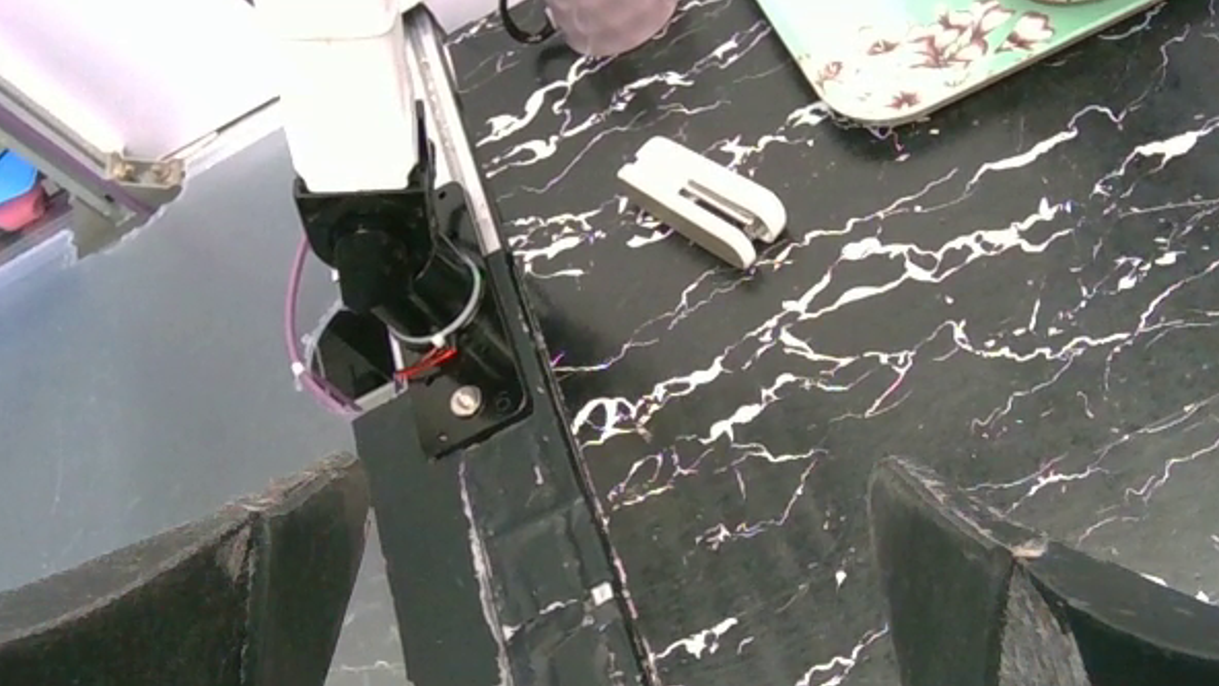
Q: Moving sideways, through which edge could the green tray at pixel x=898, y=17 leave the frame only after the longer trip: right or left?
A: left
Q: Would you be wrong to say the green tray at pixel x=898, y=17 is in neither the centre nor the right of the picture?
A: yes
